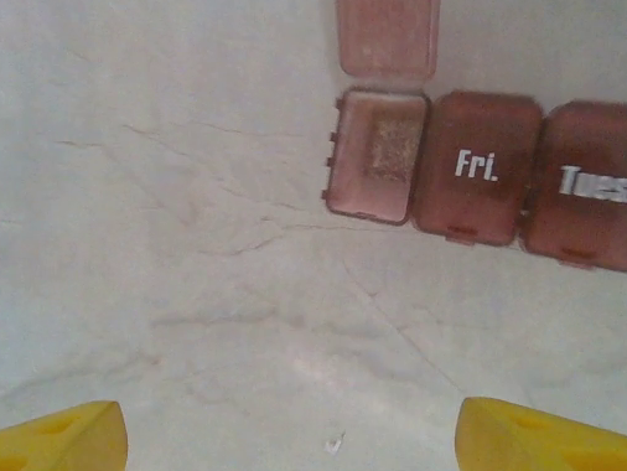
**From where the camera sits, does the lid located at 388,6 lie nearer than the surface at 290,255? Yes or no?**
Yes.

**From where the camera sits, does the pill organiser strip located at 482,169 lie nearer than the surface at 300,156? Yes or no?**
Yes.

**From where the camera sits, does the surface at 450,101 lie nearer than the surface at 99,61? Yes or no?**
Yes.

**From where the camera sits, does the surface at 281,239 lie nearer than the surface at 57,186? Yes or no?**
Yes.

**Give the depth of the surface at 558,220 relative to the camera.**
0.126 meters.

